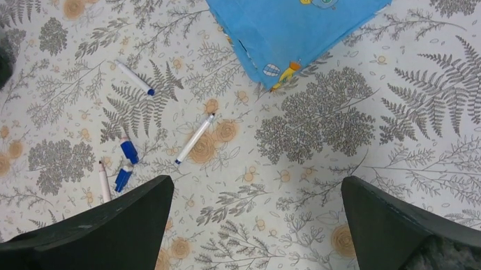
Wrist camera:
[request] Which side of the image would the blue cloth @ x=287, y=15 move toward on its way to the white pen @ x=209, y=120, the left or the right?
[reply] left
[request] Which horizontal direction in the frame should the gripper slide to get away from the blue pen @ x=125, y=174?
[reply] right
[request] On screen, is the white pen @ x=209, y=120 positioned down or up compared with the blue cloth @ x=287, y=15?
[reply] down
[request] In this photo, which way must the blue cloth @ x=287, y=15 travel vertically to reach the blue pen @ x=125, y=174: up or down?
[reply] down
